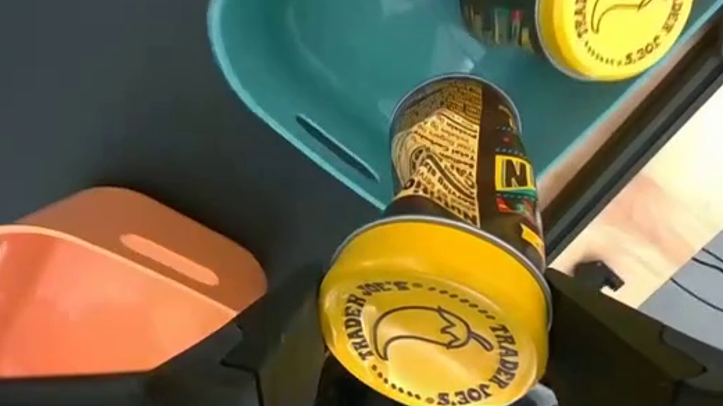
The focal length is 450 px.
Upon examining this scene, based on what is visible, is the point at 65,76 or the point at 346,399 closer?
the point at 65,76

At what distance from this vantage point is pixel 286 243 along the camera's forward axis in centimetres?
29.1

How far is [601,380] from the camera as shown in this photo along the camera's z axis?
2.85 inches

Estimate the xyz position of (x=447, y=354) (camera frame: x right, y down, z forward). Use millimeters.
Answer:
(18, 31, 91)

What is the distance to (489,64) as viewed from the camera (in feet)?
0.800

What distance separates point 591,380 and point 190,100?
0.234 metres

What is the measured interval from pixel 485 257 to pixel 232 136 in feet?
0.671

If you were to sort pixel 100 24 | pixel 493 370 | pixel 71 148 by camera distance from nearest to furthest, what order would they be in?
pixel 493 370 → pixel 100 24 → pixel 71 148

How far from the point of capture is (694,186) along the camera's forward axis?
0.292 metres

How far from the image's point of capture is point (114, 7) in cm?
22.8

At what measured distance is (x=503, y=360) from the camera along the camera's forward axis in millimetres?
87

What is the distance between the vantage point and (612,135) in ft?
0.883

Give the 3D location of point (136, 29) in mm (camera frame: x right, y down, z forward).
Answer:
(-112, -87, 232)

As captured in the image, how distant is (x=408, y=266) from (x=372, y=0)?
18.7cm

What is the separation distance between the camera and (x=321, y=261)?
29.8 centimetres

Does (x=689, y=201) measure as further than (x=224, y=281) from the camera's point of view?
Yes

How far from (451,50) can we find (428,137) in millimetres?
131

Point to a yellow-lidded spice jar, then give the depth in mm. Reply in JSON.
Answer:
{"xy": [454, 221], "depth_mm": 89}
